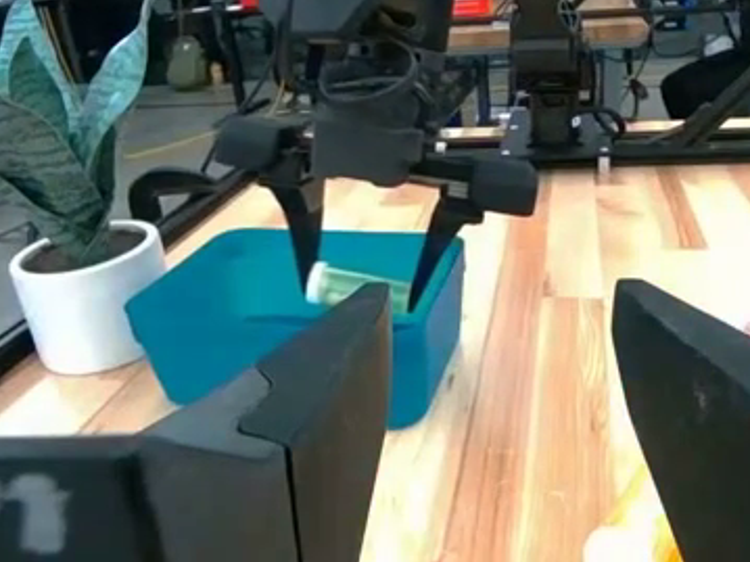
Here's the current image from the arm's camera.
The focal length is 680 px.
- For alignment with the green plant seen at (x=40, y=128), would you move the gripper left or right?
- Left
- sideways offset the white pot seen at (x=74, y=301) vs gripper
- Left 25.3 cm
- Would moving the gripper 20 cm in its pointing direction leave it still before the green plant seen at (x=40, y=128)?
- Yes
- In the direction the fingers point, how far is the white pot seen at (x=74, y=301) ahead of the jaws?
- 28.8 cm
